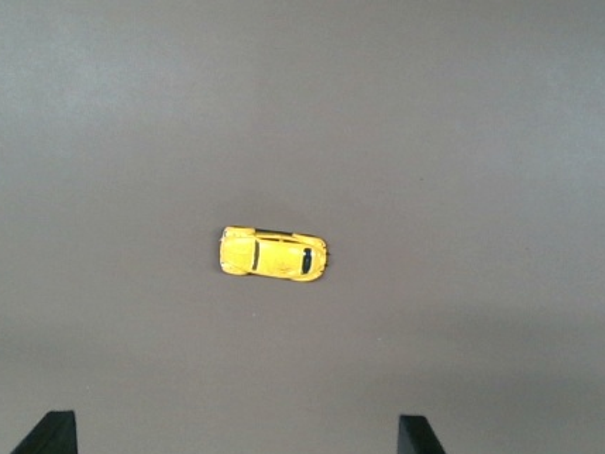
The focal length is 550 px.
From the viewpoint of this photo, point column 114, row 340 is 569 millimeters away.
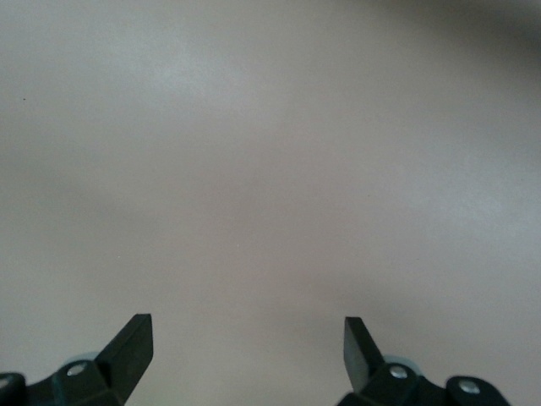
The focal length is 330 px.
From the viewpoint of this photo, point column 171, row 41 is 491 millimeters away.
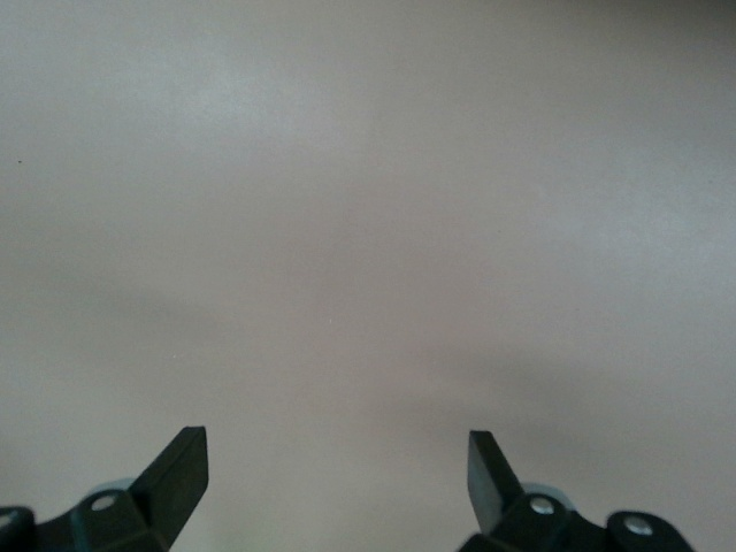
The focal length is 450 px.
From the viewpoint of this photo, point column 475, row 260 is 507 millimeters away.
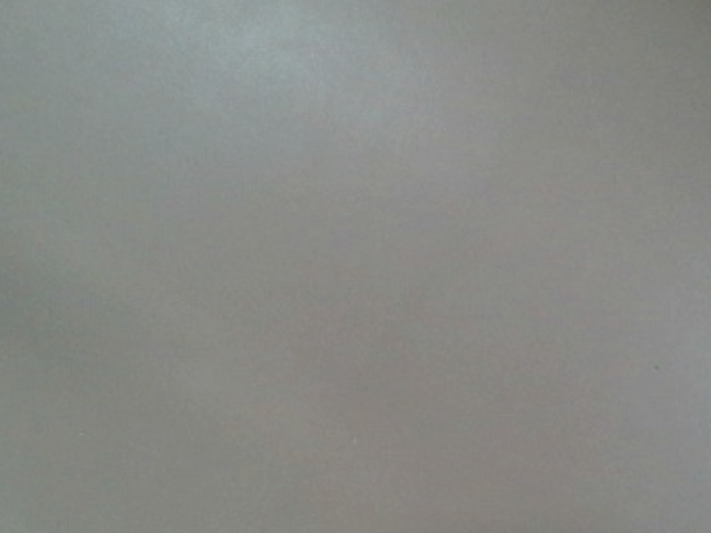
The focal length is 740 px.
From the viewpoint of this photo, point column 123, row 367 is 581 millimeters away.
